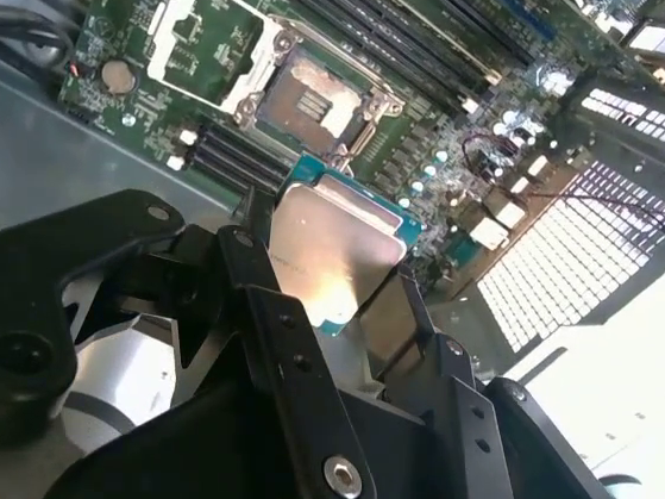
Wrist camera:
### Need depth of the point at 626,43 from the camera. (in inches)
11.9

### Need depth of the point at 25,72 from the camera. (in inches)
12.1

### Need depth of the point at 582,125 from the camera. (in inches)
12.2

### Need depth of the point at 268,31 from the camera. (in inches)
11.1

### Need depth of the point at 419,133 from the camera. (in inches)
12.6

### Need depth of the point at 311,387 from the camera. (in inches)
2.9

